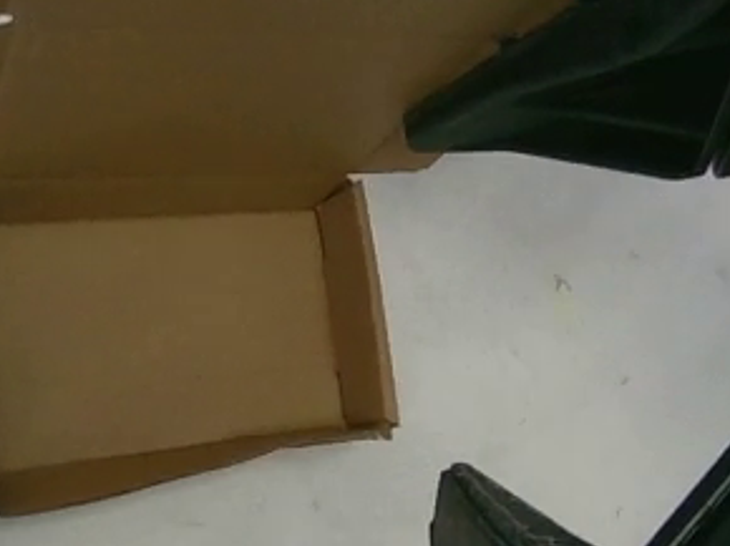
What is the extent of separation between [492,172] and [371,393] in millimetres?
122

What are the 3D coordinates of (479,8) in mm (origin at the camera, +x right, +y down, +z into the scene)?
(26, -62, 245)

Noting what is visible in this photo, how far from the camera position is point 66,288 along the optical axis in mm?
301

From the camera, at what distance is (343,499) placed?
1.115 ft

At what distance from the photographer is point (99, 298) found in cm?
30.6

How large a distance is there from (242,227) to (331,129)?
0.063 metres

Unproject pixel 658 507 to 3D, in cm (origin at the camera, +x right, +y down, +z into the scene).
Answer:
(11.9, 9.7, 41.7)

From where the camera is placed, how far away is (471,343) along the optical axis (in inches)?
15.22

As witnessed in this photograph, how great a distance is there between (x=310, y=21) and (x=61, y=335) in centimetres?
12.7

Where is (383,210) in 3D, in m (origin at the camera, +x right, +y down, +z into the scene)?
(0.006, -0.023, 0.381)

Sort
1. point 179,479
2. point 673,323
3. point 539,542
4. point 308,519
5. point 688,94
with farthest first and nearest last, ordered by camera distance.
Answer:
point 673,323 → point 308,519 → point 179,479 → point 688,94 → point 539,542

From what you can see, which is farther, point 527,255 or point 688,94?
point 527,255

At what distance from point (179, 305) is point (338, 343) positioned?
0.194 ft

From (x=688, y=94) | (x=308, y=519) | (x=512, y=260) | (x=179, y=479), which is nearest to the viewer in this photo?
(x=688, y=94)

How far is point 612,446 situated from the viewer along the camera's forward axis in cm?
41.2

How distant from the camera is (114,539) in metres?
0.293

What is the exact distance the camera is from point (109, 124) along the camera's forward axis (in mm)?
256

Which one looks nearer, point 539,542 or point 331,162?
point 539,542

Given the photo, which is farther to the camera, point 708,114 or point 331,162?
point 331,162

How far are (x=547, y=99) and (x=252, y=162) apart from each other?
8.7 cm

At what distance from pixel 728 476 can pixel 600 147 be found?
0.745ft

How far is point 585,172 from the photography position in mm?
442

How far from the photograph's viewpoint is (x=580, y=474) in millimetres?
400
